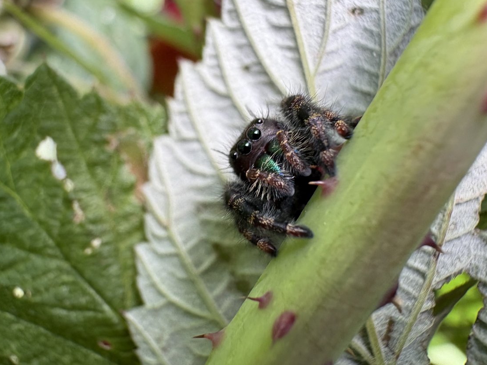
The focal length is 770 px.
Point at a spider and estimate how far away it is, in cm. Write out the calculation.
Pixel: (282, 168)
Edge pixels: (245, 237), (316, 104)
Apparent size = sqrt((316 - 245)^2 + (237 - 104)^2) = 151 px
Actual size: about 1.0 cm
Distance from the camera = focal length * actual size / apparent size = 770 * 1.0 / 151 = 5.1 cm
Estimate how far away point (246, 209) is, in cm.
5.2
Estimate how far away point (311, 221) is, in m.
0.045
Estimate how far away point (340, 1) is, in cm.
5.3
